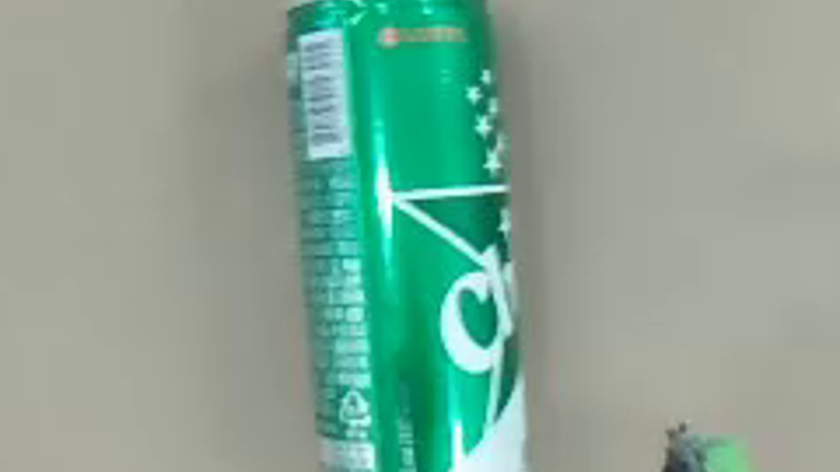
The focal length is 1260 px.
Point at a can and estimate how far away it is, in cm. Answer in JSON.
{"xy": [393, 64], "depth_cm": 28.9}
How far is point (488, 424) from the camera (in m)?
0.29
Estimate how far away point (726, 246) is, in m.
0.33
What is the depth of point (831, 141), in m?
0.33
